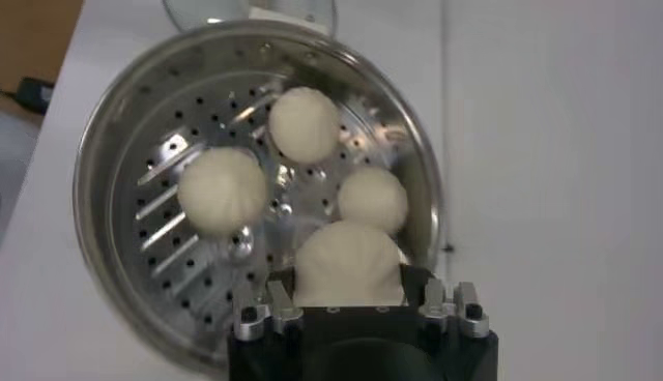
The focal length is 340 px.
[request] What's the camera depth reading for point (x=424, y=242)?
[reply] 32.4 centimetres.
[request] What's the camera depth reading for point (x=261, y=152)?
[reply] 34.8 centimetres.
[request] What's the camera depth reading for point (x=107, y=103)?
[reply] 23.8 centimetres.
[request] What's the camera depth reading for point (x=21, y=171)?
[reply] 81.0 centimetres.
[request] What's the camera depth reading for point (x=20, y=340)?
[reply] 35.6 centimetres.
